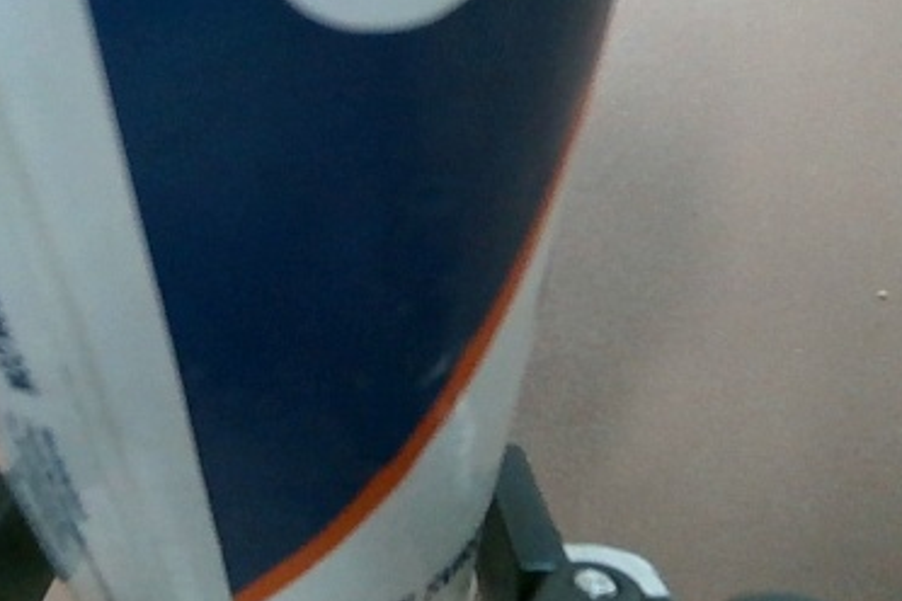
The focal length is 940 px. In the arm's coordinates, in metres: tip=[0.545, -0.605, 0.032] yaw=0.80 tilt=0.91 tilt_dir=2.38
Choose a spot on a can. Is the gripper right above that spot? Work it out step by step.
Can: at (270, 59)
Spot straight below the gripper: (279, 595)
Offset right in the picture ≈ 0.010 m
Offset up in the picture ≈ -0.032 m, after correcting for the viewing angle (in raw pixels, the point is above the landing spot)
Picture right, in the arm's axes = (cos(yaw), sin(yaw)) = (cos(0.80), sin(0.80)) = (0.697, 0.717)
Picture up, in the arm's axes = (-sin(yaw), cos(yaw)) = (-0.717, 0.697)
Move = offset right × picture right + offset up × picture up = 0.010 × (0.697, 0.717) + (-0.032) × (-0.717, 0.697) = (0.030, -0.015) m
Target = tip + move = (0.545, -0.605) + (0.030, -0.015) = (0.575, -0.620) m
Distance to move = √(0.030² + (-0.015)²) = 0.034 m
Lined up (within 0.02 m)? 0.034 ≥ 0.02, so no
